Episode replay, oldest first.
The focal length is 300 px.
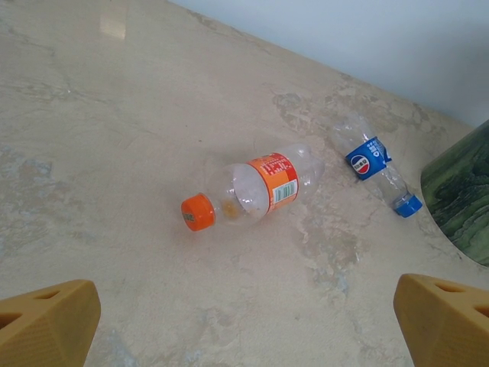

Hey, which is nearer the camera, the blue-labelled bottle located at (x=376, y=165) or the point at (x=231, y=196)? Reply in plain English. The point at (x=231, y=196) is the nearer one.
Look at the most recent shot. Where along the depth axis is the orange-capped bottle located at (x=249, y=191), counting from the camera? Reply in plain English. 27.6 cm.
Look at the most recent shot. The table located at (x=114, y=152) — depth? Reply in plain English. Roughly 30.6 cm from the viewpoint.
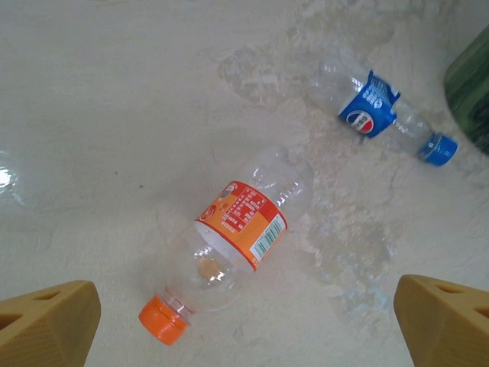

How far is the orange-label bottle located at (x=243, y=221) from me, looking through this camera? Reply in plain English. About 19.8 cm from the camera.
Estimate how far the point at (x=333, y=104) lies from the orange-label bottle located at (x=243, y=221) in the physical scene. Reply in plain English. Roughly 17.2 cm in a straight line.
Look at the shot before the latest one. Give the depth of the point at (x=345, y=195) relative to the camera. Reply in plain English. Maybe 39.4 cm.
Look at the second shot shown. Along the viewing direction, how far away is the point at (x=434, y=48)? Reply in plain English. That's 38.5 cm.
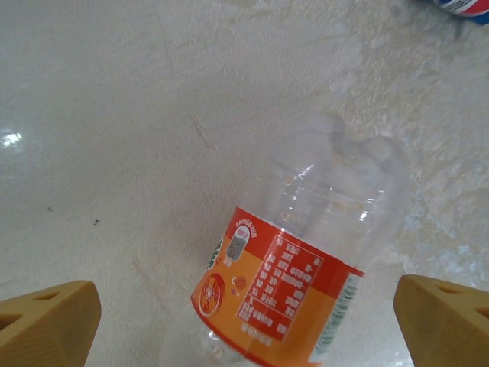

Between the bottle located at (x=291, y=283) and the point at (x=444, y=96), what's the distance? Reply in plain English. Just about 14.2 cm.
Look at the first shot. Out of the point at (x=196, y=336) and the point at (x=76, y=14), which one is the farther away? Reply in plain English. That's the point at (x=76, y=14).
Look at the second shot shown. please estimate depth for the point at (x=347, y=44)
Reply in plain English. I'd say 36.4 cm.
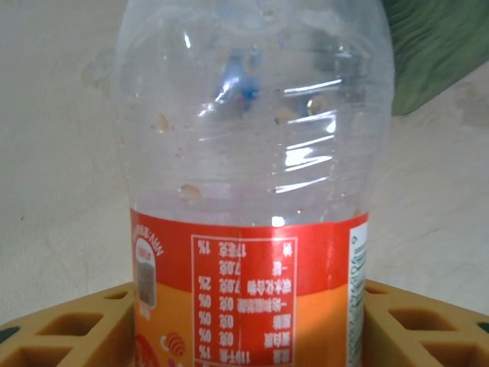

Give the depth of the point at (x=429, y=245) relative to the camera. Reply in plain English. Roughly 31.9 cm from the viewpoint.
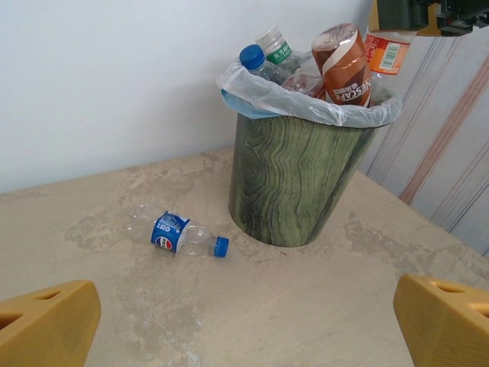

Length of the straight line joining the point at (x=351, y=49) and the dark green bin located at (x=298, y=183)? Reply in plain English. Approximately 17.9 cm.
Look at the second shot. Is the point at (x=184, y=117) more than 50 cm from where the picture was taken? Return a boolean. false
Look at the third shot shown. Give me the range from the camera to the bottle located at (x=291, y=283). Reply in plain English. 9.5 cm, roughly.
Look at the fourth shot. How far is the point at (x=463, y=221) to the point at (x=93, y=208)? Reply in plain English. Roughly 39.6 cm in a straight line.
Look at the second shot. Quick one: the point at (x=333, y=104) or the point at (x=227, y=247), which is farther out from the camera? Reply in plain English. The point at (x=333, y=104) sits farther back.
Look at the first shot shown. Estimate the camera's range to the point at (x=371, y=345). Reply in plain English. It's about 29.8 cm away.
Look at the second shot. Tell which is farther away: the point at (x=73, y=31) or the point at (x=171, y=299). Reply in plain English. I'd go with the point at (x=73, y=31).
